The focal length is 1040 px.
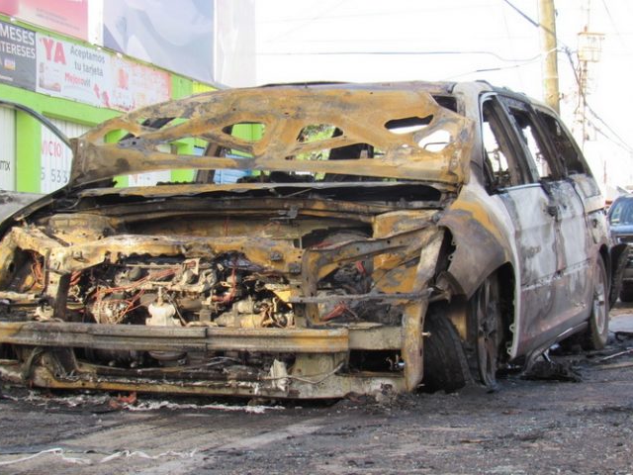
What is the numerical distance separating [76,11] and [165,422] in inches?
526

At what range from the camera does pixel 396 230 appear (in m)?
5.23

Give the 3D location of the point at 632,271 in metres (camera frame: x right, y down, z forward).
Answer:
(4.28, 0.46, 14.01)

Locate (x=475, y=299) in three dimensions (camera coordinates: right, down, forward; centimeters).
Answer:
(83, 32, 539)

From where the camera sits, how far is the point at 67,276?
5.40m

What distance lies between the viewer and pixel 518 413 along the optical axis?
504 cm

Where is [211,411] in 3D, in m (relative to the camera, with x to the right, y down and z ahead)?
(-0.53, 0.87, 5.18)

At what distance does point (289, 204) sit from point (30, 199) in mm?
2112

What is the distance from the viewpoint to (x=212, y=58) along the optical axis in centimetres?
2291

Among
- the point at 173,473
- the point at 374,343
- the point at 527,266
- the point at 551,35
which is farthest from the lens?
the point at 551,35

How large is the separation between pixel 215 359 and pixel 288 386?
44cm

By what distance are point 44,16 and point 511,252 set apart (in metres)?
12.2

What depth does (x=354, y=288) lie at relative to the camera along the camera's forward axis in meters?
5.25

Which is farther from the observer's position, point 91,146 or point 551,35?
point 551,35

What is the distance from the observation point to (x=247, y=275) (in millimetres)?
5212

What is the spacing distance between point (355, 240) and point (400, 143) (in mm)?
1040

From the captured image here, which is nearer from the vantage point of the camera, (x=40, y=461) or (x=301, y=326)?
(x=40, y=461)

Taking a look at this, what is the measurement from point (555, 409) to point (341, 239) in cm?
143

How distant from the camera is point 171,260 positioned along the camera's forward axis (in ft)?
18.0

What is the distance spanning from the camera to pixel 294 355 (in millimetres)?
5024

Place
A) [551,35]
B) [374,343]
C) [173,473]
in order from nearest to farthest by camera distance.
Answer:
[173,473] < [374,343] < [551,35]

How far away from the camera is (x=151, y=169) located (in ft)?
20.6
